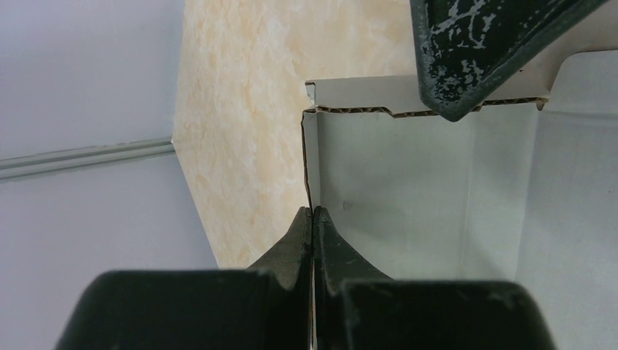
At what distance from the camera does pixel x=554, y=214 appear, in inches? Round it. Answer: The depth is 5 in.
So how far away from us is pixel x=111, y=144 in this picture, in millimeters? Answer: I'd estimate 641 mm.
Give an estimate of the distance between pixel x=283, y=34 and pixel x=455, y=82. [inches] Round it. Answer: About 9 in.
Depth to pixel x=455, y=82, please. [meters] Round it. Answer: Looks like 0.08 m.
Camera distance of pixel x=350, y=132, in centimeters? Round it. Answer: 14 cm or so.
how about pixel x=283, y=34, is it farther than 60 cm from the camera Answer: No
